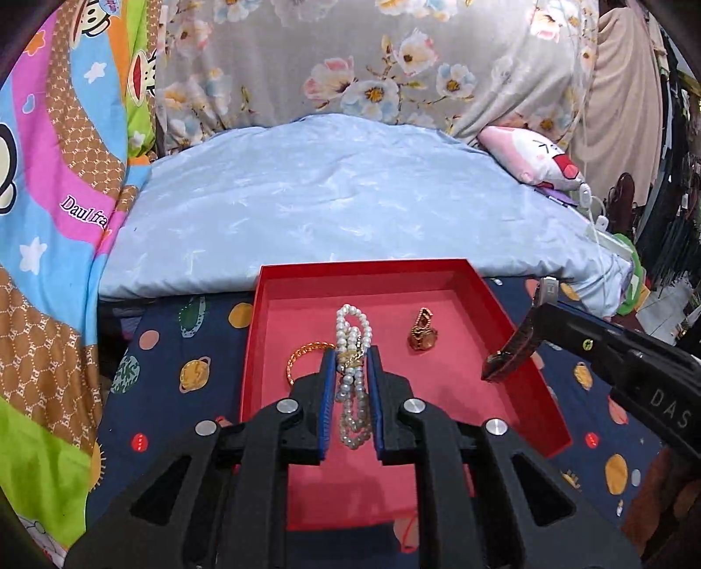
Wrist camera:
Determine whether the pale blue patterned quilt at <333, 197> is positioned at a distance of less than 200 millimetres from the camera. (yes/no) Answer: no
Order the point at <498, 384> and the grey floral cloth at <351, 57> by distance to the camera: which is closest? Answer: the point at <498, 384>
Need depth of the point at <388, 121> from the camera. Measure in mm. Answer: 907 millimetres
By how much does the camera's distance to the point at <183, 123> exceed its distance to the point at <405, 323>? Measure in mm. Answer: 446 millimetres
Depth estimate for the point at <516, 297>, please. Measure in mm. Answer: 325 millimetres
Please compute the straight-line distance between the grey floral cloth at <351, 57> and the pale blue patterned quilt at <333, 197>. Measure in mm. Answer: 680 millimetres
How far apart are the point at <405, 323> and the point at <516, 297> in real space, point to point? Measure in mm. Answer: 178 millimetres
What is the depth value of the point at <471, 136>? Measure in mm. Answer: 899 millimetres
